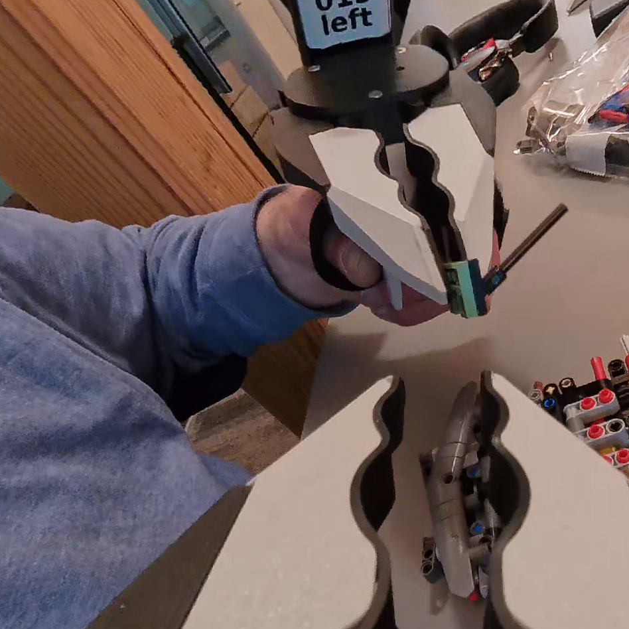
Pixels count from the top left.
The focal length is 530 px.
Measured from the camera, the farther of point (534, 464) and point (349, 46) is point (349, 46).
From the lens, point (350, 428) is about 0.107 m away.
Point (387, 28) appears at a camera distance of 0.275 m.
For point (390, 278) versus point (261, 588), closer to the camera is point (261, 588).
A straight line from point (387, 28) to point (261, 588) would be 0.264 m long.
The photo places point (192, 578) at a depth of 0.076 m.
